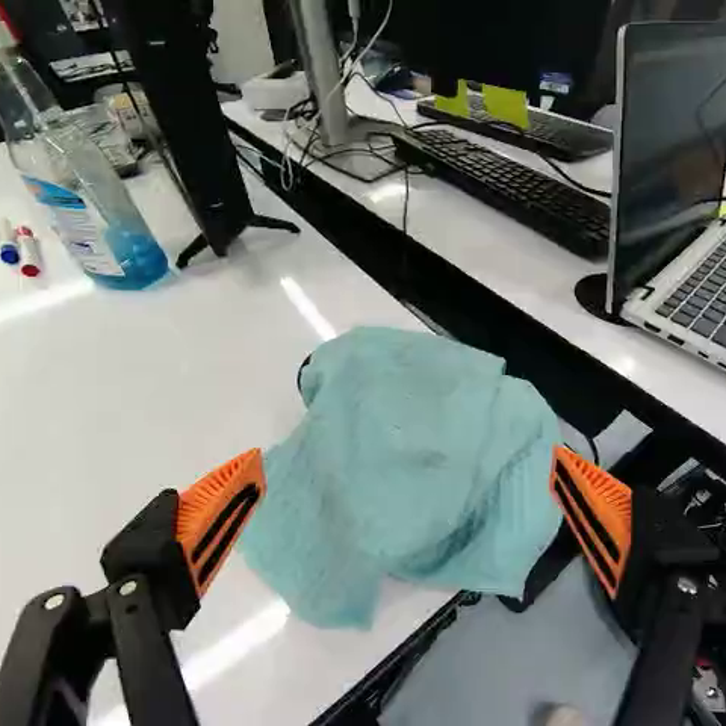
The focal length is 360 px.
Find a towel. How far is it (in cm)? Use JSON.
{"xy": [410, 475], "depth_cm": 20.9}
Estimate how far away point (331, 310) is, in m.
0.383
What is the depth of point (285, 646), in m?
0.196
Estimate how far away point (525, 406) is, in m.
0.252
